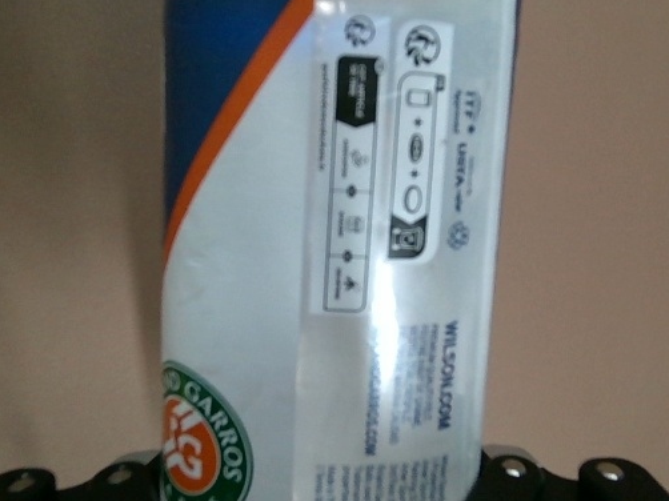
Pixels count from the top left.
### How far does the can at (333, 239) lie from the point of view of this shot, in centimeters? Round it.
9

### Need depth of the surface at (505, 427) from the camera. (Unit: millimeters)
303

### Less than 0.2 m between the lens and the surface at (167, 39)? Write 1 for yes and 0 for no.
1

